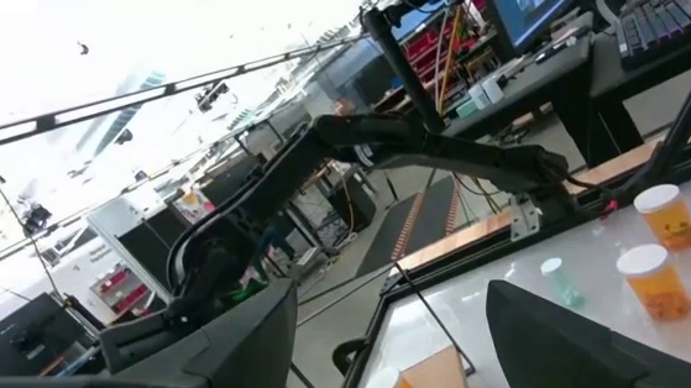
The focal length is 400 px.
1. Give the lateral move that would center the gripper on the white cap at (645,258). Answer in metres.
0.277 m to the right.
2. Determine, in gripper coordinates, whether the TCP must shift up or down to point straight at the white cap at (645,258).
Down.
